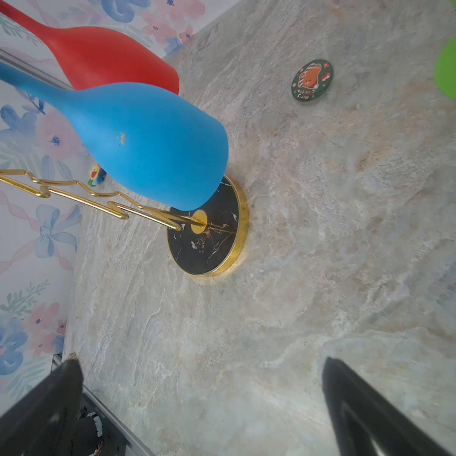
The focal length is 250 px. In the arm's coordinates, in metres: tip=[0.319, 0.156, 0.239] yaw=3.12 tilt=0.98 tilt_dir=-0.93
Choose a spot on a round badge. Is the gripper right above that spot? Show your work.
Round badge: at (314, 76)
Going straight down, the gripper lands at: (349, 325)
Offset right in the image ~ 0.000 m
Offset up in the image ~ 0.272 m
Image right, in the arm's axes = (cos(yaw), sin(yaw)) = (cos(3.12), sin(3.12)) = (-1.000, 0.022)
Image up, in the arm's axes = (-sin(yaw), cos(yaw)) = (-0.022, -1.000)
Move = offset right * image right + offset up * image up = 0.000 * (-1.000, 0.022) + 0.272 * (-0.022, -1.000) = (-0.006, -0.272) m
New position = tip + move = (0.319, 0.156) + (-0.006, -0.272) = (0.313, -0.116) m
Distance to move = sqrt((-0.006)**2 + (-0.272)**2) = 0.272 m
Lined up (within 0.02 m)? 0.272 >= 0.02, so no
